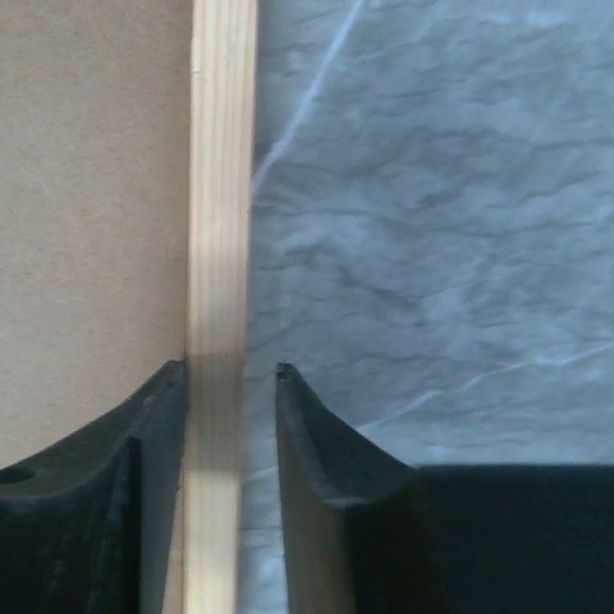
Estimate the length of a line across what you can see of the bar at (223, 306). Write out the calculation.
Real size ≈ 1.5 cm
Edges: (188, 305), (245, 307)
Size in the image = √((245 - 188)² + (307 - 305)²) = 57 px
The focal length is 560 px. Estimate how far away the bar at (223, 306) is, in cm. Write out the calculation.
Distance from the camera = focal length × real size / size in the image = 560 × 1.5 / 57 = 14.7 cm
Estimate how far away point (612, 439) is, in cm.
19.0
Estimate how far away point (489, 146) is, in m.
0.159
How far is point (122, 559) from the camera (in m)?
0.079
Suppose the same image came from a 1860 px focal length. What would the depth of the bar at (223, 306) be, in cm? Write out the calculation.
Distance from the camera = focal length × real size / size in the image = 1860 × 1.5 / 57 = 48.9 cm
